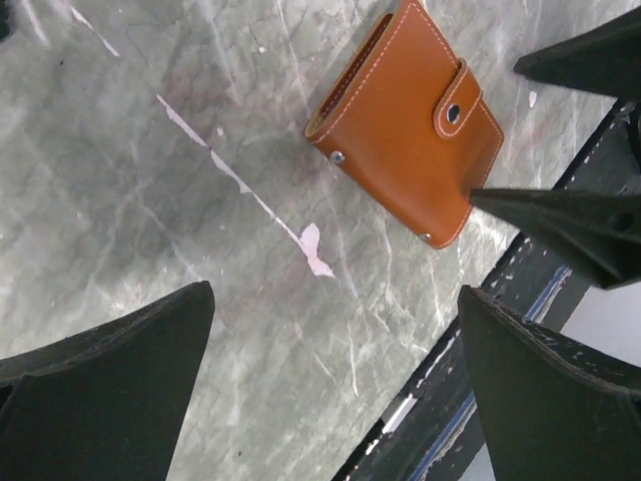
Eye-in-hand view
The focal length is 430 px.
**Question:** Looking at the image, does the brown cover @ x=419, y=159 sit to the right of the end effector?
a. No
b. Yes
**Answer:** b

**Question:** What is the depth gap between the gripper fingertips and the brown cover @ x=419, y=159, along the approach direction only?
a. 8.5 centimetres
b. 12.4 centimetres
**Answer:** a

